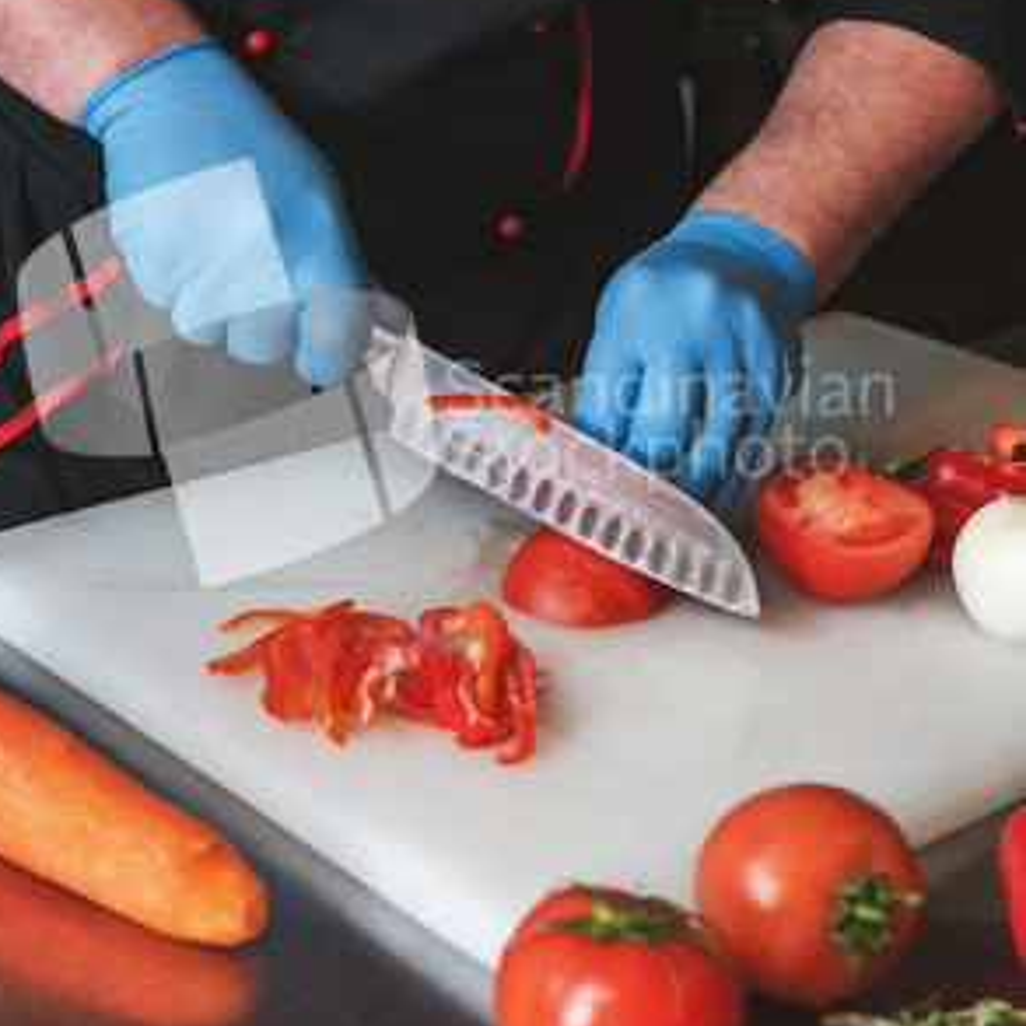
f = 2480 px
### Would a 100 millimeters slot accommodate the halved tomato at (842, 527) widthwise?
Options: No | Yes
Yes

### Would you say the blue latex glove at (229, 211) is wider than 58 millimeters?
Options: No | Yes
Yes

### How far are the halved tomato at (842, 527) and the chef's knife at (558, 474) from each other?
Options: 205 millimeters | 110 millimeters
110 millimeters

